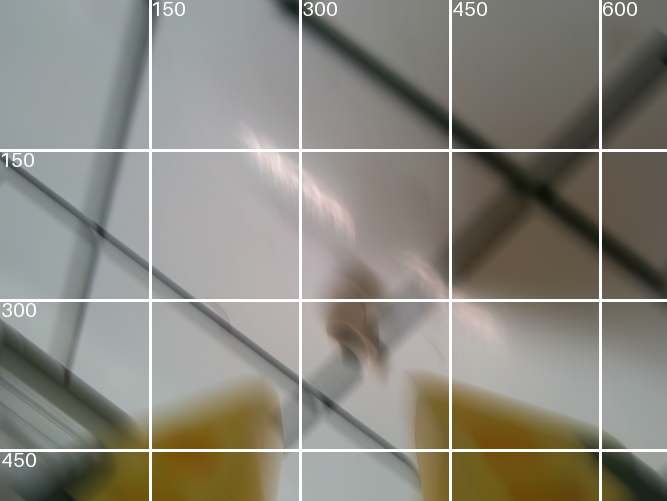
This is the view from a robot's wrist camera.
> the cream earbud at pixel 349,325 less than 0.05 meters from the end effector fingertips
Yes
